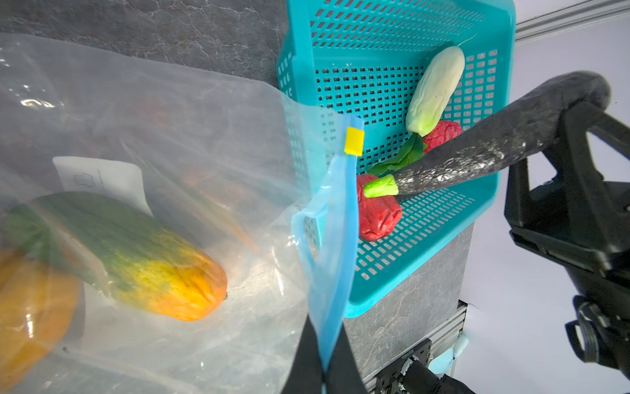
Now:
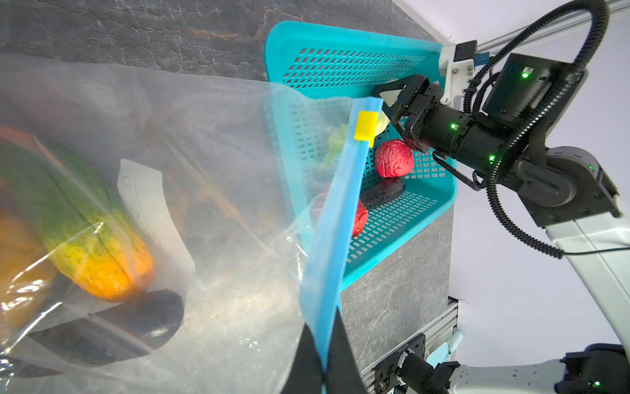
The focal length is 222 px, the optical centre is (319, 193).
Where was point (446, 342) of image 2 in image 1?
[451, 348]
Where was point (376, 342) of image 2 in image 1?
[381, 350]
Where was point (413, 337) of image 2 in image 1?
[419, 343]
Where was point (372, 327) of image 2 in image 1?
[378, 335]
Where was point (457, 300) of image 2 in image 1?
[466, 304]
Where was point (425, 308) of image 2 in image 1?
[435, 313]
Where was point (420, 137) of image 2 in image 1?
moved
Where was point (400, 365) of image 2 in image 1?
[403, 373]
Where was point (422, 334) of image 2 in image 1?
[428, 339]
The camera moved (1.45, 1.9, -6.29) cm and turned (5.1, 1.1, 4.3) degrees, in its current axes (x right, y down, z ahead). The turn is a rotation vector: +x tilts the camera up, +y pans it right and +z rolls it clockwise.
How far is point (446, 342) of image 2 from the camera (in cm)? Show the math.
Same point in image 1: (451, 348)
Lens distortion: small, but non-square pixels can throw off triangulation
Depth ≈ 68.7 cm
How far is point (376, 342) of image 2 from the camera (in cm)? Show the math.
Same point in image 1: (381, 350)
Lens distortion: small, but non-square pixels can throw off triangulation
Depth ≈ 48.0 cm
